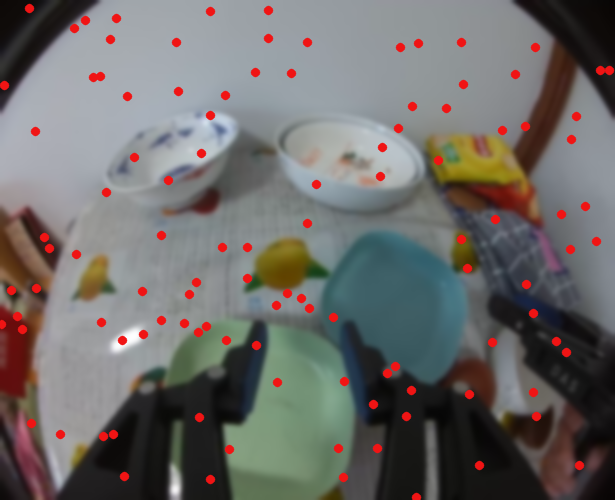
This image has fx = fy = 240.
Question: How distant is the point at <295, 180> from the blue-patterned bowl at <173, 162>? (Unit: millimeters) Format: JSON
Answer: {"result_mm": 199}

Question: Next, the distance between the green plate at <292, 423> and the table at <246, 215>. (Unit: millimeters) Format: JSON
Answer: {"result_mm": 225}

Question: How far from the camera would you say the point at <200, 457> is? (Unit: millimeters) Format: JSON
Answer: {"result_mm": 40}

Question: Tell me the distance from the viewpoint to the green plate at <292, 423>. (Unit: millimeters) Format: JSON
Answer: {"result_mm": 158}

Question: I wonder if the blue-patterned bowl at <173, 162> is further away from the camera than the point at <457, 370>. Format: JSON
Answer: {"result": true}

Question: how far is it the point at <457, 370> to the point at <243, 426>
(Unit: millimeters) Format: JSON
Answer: {"result_mm": 191}

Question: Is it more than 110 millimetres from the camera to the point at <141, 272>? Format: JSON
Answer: {"result": true}

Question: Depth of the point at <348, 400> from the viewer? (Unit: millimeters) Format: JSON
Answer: {"result_mm": 149}

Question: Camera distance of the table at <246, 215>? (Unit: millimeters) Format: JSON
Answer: {"result_mm": 272}

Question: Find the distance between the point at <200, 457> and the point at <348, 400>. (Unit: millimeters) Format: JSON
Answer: {"result_mm": 132}

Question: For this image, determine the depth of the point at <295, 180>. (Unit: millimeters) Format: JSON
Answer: {"result_mm": 252}

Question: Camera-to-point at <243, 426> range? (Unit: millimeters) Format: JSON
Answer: {"result_mm": 154}

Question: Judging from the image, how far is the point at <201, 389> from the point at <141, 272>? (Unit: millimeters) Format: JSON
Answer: {"result_mm": 218}

